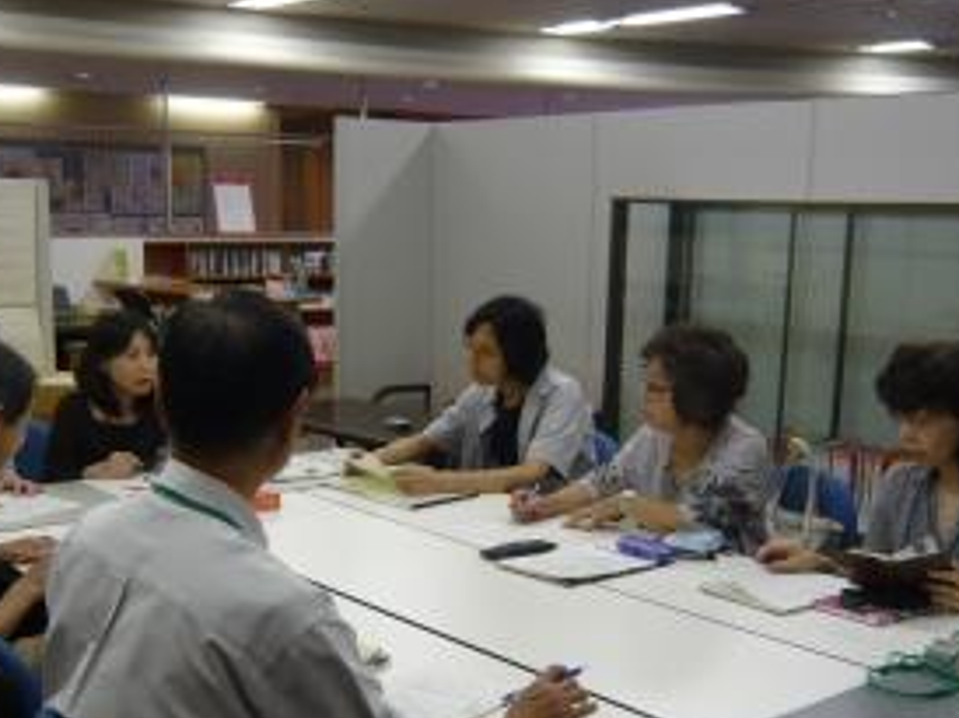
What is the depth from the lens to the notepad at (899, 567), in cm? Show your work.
Edges: (842, 563), (943, 566)
Actual span across the line of sight ≈ 19.7 cm
Span in the image = √((943 − 842)² + (566 − 563)²) = 101 px
Focal length ≈ 1270 px
Distance = focal length × actual span / span in the image = 1270 × 19.7 / 101 = 247.7 cm
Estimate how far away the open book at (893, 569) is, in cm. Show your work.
Edges: (842, 563), (943, 566)
Actual span across the line of sight ≈ 19.7 cm
Span in the image = √((943 − 842)² + (566 − 563)²) = 101 px
Distance = focal length × actual span / span in the image = 1270 × 19.7 / 101 = 247.7 cm
